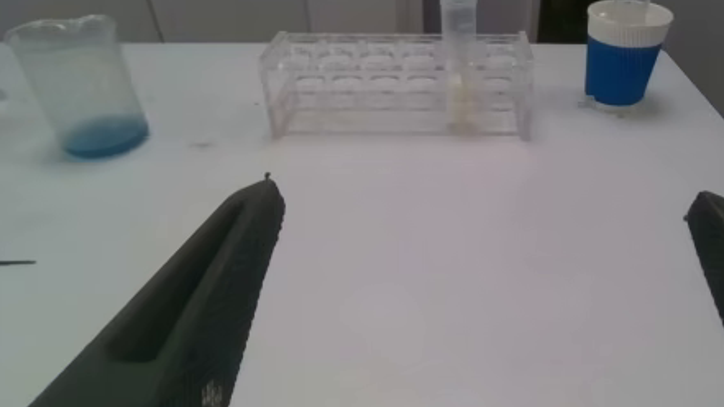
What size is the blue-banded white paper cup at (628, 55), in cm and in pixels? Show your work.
True size ~ 9.8 cm
Opposite edges: (626, 106), (631, 0)
Size in pixels = sqrt((631 - 626)**2 + (106 - 0)**2) = 106 px
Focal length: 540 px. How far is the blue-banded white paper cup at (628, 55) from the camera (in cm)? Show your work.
Depth = focal length * true size / size in pixels = 540 * 9.8 / 106 = 49.9 cm
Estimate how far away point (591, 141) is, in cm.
48.5
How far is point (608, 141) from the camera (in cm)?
48.5
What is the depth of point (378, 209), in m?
0.410
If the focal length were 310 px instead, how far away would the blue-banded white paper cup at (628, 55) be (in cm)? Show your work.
Depth = focal length * true size / size in pixels = 310 * 9.8 / 106 = 28.7 cm
